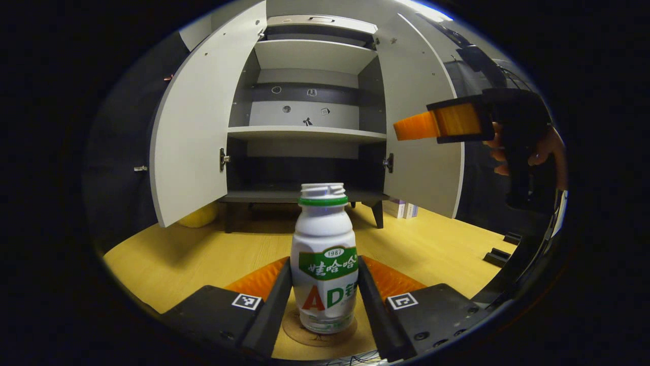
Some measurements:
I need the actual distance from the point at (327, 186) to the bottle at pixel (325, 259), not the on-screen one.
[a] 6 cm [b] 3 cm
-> a
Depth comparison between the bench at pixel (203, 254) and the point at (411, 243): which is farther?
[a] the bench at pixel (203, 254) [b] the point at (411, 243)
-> b
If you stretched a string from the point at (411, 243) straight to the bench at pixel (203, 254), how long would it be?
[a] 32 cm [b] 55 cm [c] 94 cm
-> b
